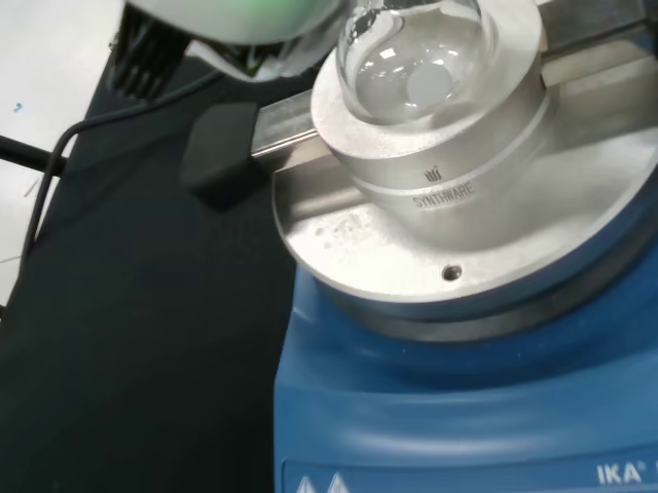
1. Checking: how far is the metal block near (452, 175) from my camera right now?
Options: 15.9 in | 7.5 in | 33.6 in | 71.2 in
7.5 in
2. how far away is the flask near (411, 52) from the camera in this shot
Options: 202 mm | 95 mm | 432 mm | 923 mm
202 mm
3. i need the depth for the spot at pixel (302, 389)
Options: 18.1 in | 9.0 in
9.0 in
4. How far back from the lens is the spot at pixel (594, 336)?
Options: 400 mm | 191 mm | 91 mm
191 mm
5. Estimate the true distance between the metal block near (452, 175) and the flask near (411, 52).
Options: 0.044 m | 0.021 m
0.044 m
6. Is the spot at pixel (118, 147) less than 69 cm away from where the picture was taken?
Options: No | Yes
Yes
